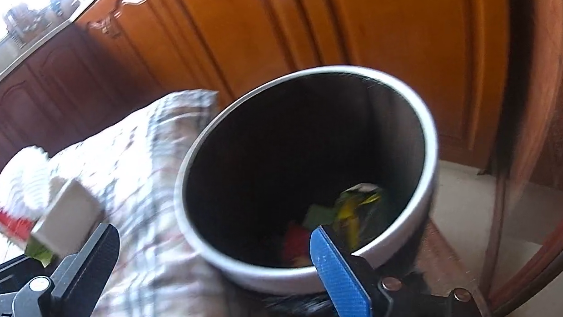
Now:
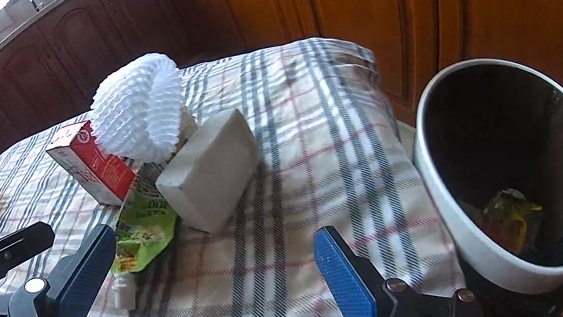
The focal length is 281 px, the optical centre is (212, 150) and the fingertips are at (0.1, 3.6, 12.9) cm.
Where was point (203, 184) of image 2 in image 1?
[54, 229]
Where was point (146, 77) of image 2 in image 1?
[22, 166]
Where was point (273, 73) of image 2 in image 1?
[124, 138]
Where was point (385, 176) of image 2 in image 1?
[153, 207]
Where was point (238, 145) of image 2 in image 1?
[79, 201]
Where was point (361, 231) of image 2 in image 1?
[136, 247]
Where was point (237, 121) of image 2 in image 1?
[75, 185]
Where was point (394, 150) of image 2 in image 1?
[165, 187]
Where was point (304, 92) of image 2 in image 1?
[135, 151]
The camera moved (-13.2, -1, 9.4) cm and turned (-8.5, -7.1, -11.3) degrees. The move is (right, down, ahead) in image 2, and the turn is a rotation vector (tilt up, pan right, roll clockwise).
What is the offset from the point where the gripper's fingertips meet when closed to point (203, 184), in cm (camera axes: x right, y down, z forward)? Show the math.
In image 1: (54, 229)
Lens distortion: too large to triangulate
Depth by eye: about 17.4 cm
Right of the camera = (x - centre x) * depth / focal length = (203 - 212) * 17.4 / 281 = -0.6 cm
Down from the camera = (y - centre y) * depth / focal length = (184 - 150) * 17.4 / 281 = 2.1 cm
From the fingertips = (right, down, depth) - fingertips = (-0.6, 2.1, 17.4) - (0.1, 3.6, 12.9) = (-0.7, -1.5, 4.5) cm
If I closed now, would that point be between the fingertips? no
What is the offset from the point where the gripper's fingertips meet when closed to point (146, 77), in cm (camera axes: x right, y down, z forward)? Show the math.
In image 1: (22, 166)
Lens distortion: too large to triangulate
Depth by eye: about 19.0 cm
Right of the camera: about -4.6 cm
Down from the camera: about -5.1 cm
From the fingertips = (right, down, depth) - fingertips = (-4.6, -5.1, 19.0) - (0.1, 3.6, 12.9) = (-4.7, -8.7, 6.1) cm
If I closed now, would that point be between the fingertips? no
